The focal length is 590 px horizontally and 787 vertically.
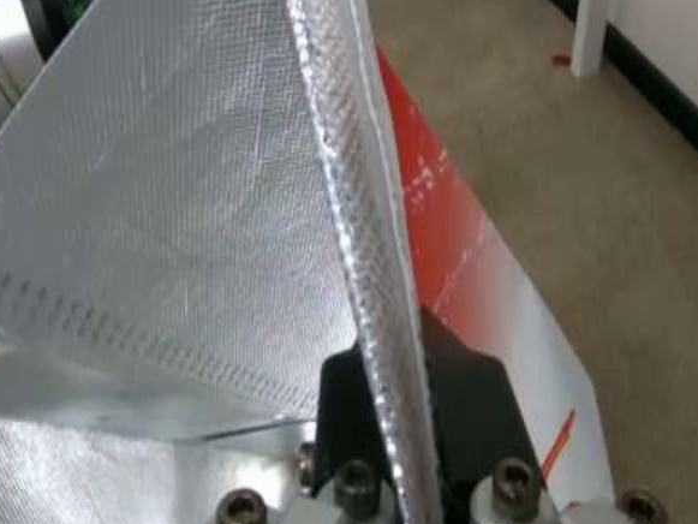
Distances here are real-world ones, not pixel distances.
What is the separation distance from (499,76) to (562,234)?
35.0 centimetres

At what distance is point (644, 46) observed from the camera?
109.5 centimetres

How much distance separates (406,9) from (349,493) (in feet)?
4.43

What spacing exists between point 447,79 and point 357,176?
1154 millimetres

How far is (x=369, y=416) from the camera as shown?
105 mm

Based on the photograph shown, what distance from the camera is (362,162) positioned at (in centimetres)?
9.4

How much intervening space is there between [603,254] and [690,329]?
0.15 metres

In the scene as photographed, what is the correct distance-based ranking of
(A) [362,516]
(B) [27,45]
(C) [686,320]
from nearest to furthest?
(A) [362,516]
(B) [27,45]
(C) [686,320]

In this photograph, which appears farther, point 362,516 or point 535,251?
point 535,251

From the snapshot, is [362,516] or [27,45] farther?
[27,45]

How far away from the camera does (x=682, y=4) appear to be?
992mm

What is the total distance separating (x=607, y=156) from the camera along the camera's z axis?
1.04m

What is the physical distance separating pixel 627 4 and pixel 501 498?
1203 millimetres

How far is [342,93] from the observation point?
93mm

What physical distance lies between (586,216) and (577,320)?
0.576 feet

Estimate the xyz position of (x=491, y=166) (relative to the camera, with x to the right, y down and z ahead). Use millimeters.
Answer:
(257, -127, 1051)

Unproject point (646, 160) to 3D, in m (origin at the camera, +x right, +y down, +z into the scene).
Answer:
(0.524, -0.133, 1.022)

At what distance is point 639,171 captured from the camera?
39.74 inches

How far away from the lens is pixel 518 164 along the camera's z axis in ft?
3.44

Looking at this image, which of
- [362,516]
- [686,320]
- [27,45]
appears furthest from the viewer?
[686,320]

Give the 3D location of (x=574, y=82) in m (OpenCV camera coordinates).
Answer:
(0.444, -0.263, 1.154)

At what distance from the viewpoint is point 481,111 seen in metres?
1.14

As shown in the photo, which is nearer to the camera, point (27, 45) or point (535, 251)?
point (27, 45)
